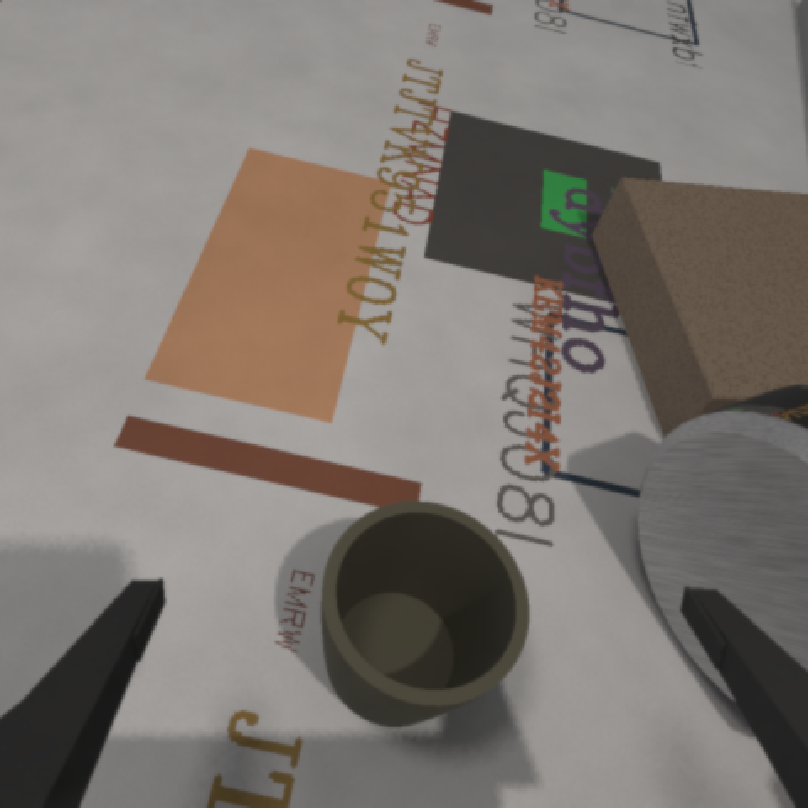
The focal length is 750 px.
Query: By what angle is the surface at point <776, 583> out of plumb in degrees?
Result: 0
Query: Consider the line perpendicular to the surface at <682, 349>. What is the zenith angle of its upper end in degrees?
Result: 89
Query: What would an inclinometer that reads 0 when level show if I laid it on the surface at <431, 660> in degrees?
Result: 0
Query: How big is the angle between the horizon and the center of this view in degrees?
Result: 53
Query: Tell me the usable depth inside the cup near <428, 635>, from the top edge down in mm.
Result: 39
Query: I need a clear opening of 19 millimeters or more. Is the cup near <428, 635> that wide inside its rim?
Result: yes
